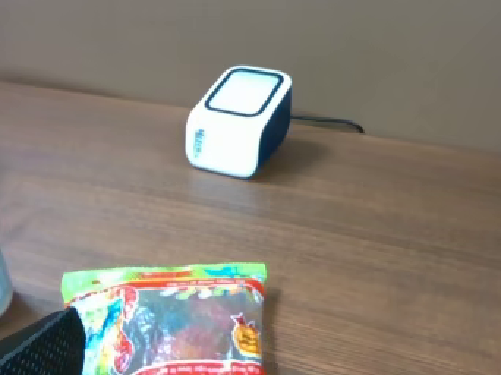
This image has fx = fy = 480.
1. Would the gripper still be short of the white barcode scanner at (x=239, y=117) after advancing 70 cm in the direction it points?
No
2. Exercise: find the lateral displacement from the fingertips to the white barcode scanner at (x=239, y=117). Measure in centimetres.
8.0 to the left
3. Q: how far are the fingertips from the candy bag at (x=172, y=317)? Measure in centimetres.
21.8
